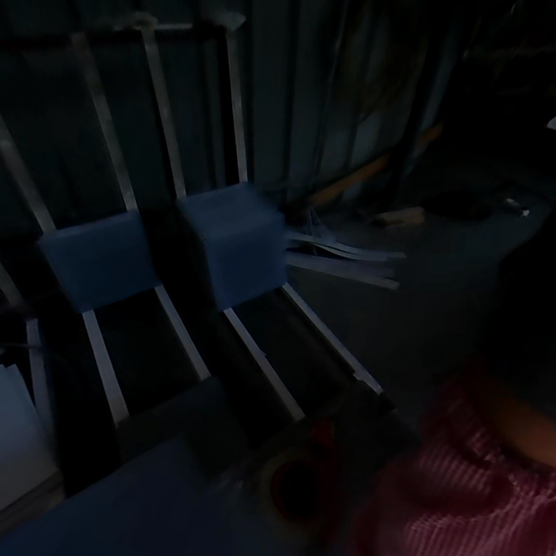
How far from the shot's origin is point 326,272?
1728 millimetres

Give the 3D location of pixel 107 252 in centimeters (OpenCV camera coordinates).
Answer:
(-62.2, -9.2, 123.6)

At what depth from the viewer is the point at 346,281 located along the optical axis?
68.72 inches

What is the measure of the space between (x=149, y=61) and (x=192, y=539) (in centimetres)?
129.9

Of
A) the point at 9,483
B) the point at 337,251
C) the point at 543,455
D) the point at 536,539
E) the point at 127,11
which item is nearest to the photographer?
the point at 543,455

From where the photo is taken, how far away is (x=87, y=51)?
1018mm

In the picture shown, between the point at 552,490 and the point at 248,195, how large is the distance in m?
1.337

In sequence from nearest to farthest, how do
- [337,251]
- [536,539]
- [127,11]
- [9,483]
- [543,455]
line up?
[543,455] < [536,539] < [9,483] < [127,11] < [337,251]

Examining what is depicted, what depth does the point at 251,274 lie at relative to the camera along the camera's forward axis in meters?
1.384

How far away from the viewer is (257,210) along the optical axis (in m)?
1.296

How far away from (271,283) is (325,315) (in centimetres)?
48.7

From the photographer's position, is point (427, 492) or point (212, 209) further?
point (212, 209)

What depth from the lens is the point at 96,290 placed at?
1276mm

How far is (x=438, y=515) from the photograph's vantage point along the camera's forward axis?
0.710ft

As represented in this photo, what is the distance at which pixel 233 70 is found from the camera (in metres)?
1.266

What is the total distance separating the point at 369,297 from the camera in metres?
1.778

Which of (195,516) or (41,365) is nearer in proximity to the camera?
(195,516)

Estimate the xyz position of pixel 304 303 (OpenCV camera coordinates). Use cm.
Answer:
(10.8, 10.3, 136.8)

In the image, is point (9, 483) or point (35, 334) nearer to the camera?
point (9, 483)

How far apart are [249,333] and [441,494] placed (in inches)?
42.67

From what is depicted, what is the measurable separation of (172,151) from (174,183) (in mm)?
127

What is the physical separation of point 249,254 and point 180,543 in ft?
3.257

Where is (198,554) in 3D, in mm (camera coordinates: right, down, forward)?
(-97, 340, 418)
